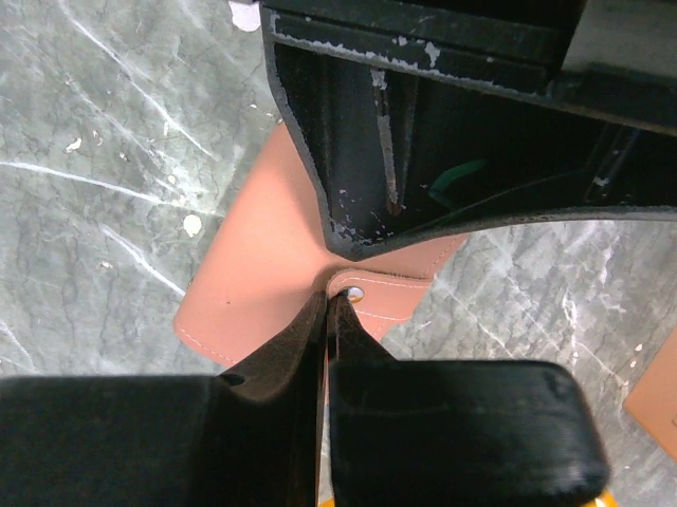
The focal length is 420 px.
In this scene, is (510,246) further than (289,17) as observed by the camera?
Yes

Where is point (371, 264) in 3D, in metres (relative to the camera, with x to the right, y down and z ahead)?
(0.009, 0.005, 0.149)

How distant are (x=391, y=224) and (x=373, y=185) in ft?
0.04

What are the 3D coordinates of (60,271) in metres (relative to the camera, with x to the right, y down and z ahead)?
(-0.111, 0.008, 0.160)

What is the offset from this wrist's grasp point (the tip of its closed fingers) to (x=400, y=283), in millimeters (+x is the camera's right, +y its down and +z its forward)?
(23, -5, 1)

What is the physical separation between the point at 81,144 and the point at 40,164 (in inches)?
0.65

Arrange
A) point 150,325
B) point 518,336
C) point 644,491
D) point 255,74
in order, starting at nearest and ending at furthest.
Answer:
point 255,74, point 150,325, point 518,336, point 644,491

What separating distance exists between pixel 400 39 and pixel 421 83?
22 mm

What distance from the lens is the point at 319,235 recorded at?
0.478 feet

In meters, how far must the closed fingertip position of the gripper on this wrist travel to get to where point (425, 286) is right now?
0.03

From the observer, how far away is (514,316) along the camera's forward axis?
19.6 cm

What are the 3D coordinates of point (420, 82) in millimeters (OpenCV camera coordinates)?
(14, -32, 80)

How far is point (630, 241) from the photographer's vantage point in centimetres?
18.6

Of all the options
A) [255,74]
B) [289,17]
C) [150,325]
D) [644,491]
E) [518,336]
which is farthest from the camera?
[644,491]

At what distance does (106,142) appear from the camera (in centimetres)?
14.2

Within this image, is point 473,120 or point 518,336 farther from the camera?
point 518,336

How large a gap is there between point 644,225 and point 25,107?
0.25 m

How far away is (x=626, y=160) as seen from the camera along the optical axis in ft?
0.21

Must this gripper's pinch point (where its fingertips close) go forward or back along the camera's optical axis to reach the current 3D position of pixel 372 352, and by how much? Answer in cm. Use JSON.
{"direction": "back", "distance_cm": 6.0}

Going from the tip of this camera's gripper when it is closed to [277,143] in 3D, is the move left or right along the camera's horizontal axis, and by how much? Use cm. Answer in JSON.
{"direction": "left", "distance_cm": 2.0}

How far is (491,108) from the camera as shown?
0.08 meters

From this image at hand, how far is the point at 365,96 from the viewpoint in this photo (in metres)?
0.09

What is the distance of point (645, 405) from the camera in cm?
22.2

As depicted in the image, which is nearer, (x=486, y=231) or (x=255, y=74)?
(x=255, y=74)

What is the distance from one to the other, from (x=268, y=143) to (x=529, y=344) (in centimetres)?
15.7

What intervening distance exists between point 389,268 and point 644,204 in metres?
0.09

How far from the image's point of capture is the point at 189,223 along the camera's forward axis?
0.16 metres
